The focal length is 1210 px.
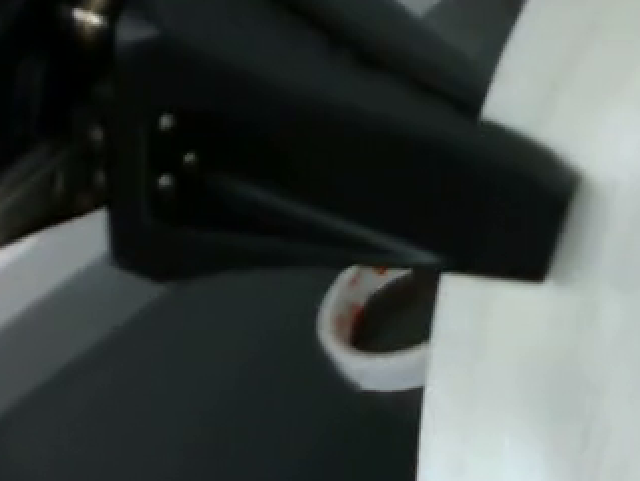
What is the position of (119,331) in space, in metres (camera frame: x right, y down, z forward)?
(-0.101, 0.046, 0.617)

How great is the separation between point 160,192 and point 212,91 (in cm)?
2.4

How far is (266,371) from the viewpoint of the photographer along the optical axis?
1.820ft

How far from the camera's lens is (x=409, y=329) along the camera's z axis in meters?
0.55

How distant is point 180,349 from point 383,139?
16.40 inches

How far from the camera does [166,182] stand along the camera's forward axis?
201mm

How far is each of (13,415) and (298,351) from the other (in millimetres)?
152

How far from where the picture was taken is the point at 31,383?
64.9 cm

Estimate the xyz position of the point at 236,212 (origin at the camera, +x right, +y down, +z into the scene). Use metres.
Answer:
(-0.014, -0.005, 0.202)

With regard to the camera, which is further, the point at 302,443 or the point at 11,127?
the point at 302,443

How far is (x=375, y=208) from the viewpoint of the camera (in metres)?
0.19

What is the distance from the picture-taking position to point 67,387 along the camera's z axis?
23.66 inches

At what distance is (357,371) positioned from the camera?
1.739 ft

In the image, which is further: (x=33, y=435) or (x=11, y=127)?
(x=33, y=435)

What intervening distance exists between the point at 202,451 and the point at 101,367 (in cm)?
9.0

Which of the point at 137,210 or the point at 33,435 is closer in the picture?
the point at 137,210

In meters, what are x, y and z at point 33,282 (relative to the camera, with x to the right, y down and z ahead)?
(-0.155, 0.024, 0.671)

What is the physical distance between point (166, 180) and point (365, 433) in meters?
0.32

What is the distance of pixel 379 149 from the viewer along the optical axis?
18.5 centimetres

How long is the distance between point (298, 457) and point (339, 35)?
349mm

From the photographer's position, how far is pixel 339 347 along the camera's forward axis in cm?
54.4
